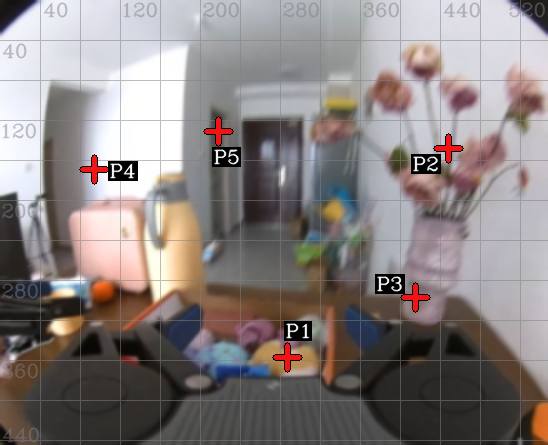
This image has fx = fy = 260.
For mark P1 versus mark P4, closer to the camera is mark P1.
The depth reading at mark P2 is 2 feet.
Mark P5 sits 12 feet from the camera.
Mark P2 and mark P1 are 3 feet apart.
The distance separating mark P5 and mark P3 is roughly 13 feet.
